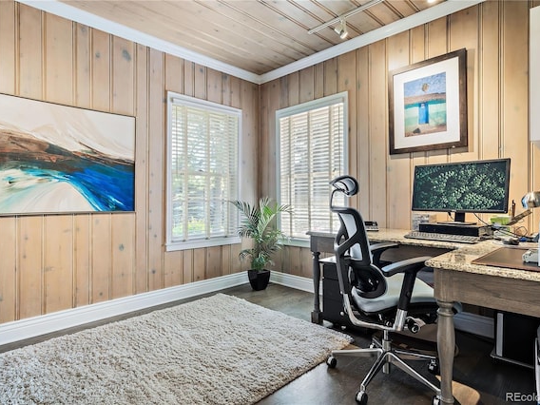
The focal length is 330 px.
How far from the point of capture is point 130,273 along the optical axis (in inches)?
129

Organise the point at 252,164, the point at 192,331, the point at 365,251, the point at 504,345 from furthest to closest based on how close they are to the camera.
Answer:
1. the point at 252,164
2. the point at 192,331
3. the point at 504,345
4. the point at 365,251

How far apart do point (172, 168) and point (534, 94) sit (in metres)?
3.08

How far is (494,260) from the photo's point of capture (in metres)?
1.49

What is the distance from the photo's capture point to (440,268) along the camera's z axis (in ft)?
4.92

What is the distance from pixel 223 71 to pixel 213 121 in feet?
2.15

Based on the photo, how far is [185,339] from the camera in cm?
247

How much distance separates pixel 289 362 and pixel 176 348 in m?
0.82

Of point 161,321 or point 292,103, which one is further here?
point 292,103

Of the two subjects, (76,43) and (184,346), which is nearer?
(184,346)

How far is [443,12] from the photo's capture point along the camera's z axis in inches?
112

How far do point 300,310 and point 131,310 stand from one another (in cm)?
168

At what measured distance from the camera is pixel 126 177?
10.6 ft

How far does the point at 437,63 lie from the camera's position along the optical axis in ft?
9.41

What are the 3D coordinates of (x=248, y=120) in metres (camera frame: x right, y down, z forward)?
(-0.29, -1.10, 4.37)

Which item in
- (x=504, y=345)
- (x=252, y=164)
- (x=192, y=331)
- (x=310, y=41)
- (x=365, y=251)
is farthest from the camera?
(x=252, y=164)

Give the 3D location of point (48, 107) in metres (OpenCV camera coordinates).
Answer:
(-1.88, -0.80, 2.74)

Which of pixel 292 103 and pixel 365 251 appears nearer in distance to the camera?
pixel 365 251

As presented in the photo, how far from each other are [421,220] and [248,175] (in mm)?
2336

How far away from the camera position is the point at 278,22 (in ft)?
10.2

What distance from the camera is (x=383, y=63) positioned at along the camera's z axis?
3.24m

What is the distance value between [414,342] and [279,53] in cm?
322

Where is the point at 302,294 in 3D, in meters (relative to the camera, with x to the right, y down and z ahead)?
(0.37, 1.06, 3.77)
